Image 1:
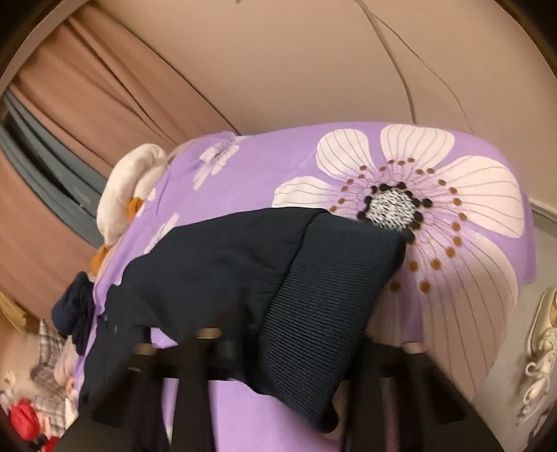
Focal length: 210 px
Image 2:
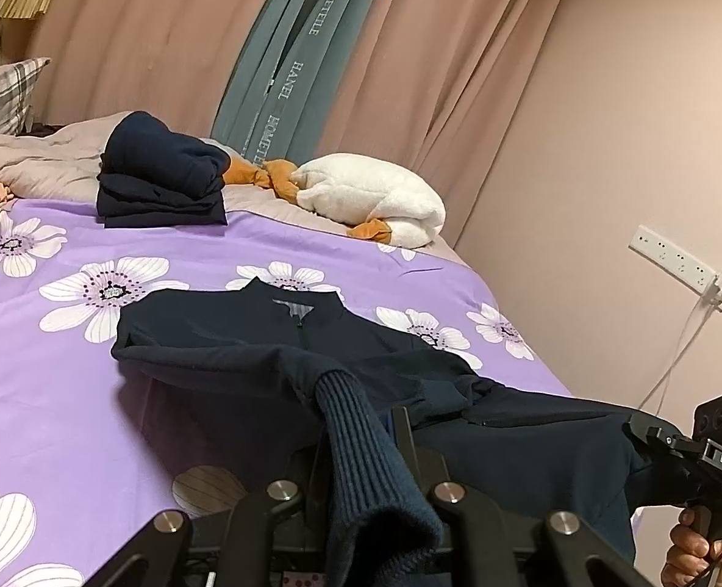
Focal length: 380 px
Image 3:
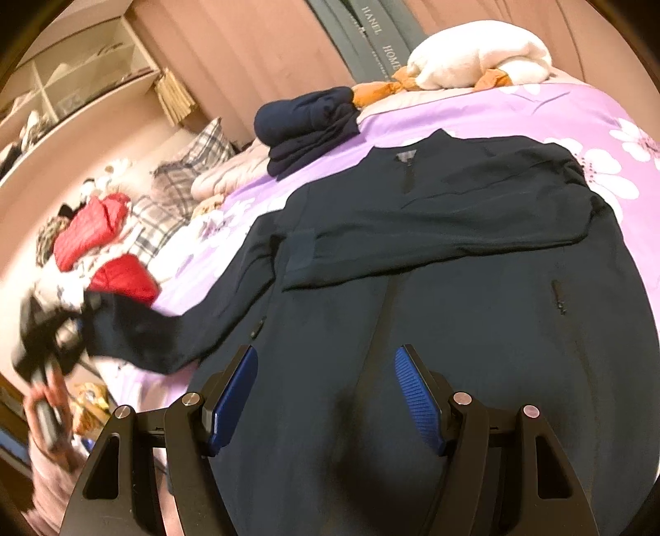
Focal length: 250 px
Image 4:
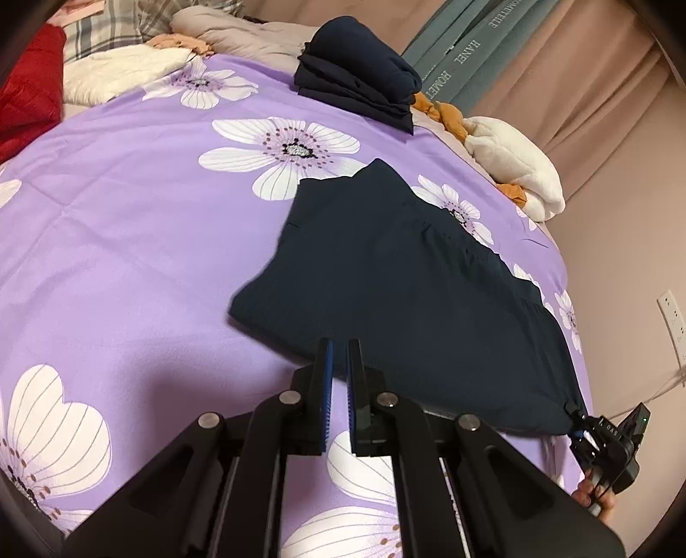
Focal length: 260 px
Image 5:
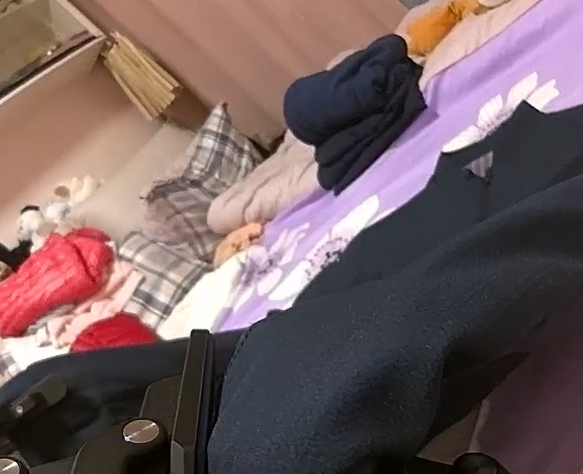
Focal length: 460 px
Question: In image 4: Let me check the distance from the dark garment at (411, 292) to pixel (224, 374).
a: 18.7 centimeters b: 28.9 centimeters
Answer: a

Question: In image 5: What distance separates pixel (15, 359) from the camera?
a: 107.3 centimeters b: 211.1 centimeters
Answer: a

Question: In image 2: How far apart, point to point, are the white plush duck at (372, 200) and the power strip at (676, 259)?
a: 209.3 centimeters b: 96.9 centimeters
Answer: b

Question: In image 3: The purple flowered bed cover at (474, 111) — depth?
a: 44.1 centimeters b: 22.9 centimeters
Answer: a

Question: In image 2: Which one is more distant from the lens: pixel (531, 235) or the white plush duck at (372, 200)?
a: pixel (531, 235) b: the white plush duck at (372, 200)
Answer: a

